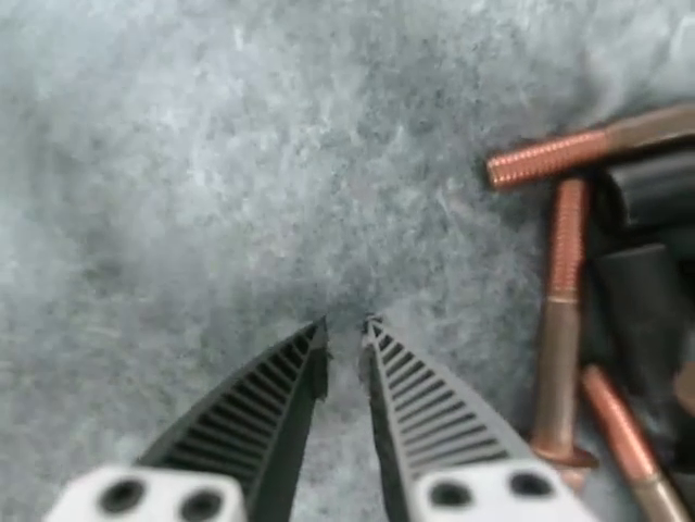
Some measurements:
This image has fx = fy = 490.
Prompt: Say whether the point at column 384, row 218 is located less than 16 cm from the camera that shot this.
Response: Yes

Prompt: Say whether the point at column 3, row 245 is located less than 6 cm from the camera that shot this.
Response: No

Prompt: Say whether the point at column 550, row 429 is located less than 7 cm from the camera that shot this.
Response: No

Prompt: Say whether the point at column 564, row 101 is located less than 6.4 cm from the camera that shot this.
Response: No

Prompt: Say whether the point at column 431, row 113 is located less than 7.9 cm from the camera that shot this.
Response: No

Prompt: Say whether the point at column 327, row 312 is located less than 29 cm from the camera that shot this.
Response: Yes

